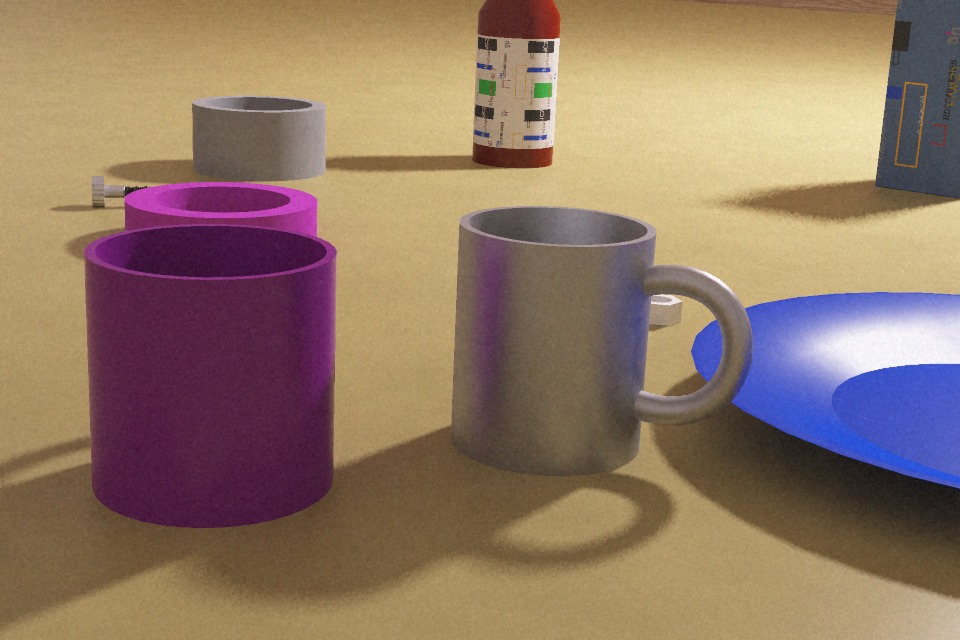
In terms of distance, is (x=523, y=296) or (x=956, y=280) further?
(x=956, y=280)

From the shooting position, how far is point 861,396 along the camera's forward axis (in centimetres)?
53.9

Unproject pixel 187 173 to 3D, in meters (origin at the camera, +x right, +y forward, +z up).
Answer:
(-0.207, 0.973, 0.104)

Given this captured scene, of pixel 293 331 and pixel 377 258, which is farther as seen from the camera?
pixel 377 258

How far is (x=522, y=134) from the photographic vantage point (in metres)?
1.051

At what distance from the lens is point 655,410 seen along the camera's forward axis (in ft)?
1.520

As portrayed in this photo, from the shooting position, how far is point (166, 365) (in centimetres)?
39.1

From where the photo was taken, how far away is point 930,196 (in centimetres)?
101.7

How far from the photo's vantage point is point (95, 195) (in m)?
0.836

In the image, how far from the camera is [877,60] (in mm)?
2279

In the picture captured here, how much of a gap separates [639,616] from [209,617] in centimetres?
11.2

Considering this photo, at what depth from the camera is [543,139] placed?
106.1 centimetres

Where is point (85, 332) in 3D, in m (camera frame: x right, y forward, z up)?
(-0.170, 0.590, -0.005)

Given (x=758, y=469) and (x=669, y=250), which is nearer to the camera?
(x=758, y=469)

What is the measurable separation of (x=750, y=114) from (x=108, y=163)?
0.736m

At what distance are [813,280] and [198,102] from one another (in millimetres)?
469

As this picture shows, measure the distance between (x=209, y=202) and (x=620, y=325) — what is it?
1.354 feet

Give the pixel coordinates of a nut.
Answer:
[665,310]
